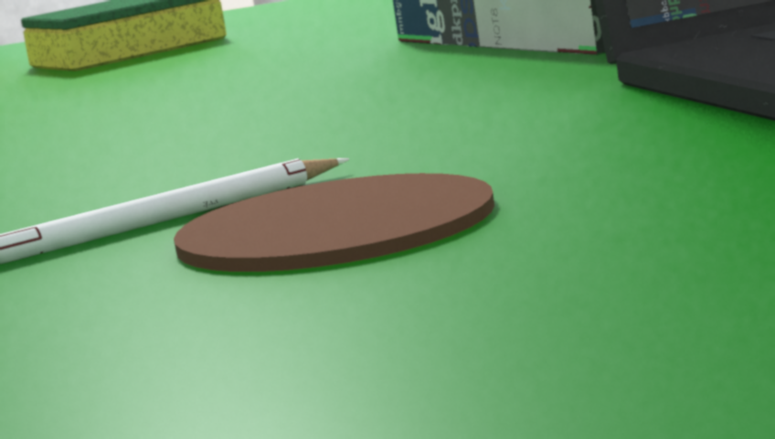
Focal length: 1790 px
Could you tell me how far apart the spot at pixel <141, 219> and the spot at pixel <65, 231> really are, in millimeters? 25 mm
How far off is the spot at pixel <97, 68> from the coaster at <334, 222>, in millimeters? 516 mm
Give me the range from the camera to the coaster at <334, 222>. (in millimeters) 507 mm
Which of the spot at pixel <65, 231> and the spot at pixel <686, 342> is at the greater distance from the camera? the spot at pixel <65, 231>
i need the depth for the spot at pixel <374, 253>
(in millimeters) 476 mm
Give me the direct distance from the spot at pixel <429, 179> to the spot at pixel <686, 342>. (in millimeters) 188 mm
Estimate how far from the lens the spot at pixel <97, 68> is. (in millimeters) 994 mm
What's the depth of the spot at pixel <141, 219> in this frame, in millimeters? 555 mm
